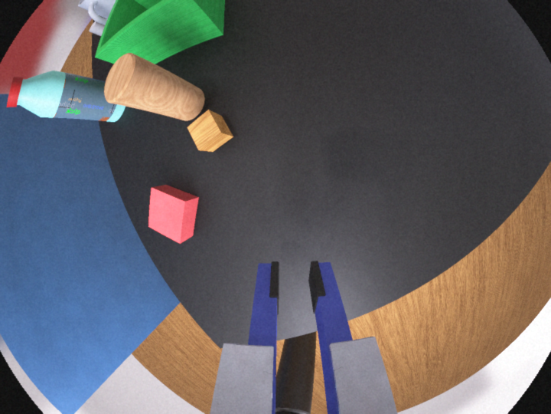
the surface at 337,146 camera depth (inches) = 5.6
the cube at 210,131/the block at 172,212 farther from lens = block
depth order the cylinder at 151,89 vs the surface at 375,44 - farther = surface at 375,44
